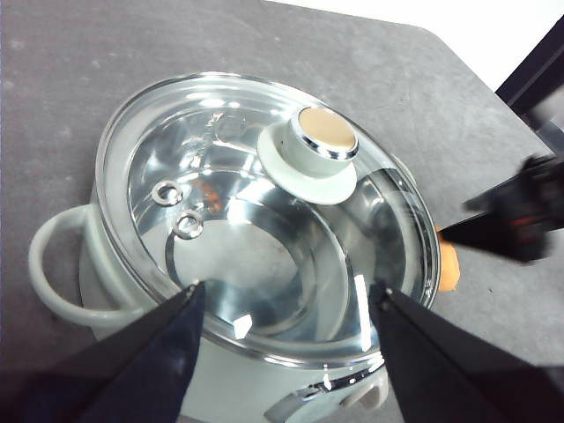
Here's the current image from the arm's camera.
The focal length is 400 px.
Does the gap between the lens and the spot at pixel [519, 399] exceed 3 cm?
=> Yes.
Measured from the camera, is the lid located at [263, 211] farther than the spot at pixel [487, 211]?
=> Yes.
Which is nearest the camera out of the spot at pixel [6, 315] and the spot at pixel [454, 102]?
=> The spot at pixel [6, 315].
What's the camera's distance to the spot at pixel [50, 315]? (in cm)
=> 29.9 cm.
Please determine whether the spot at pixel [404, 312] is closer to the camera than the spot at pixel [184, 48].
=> Yes.
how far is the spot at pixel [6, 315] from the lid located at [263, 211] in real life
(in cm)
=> 21.4 cm.
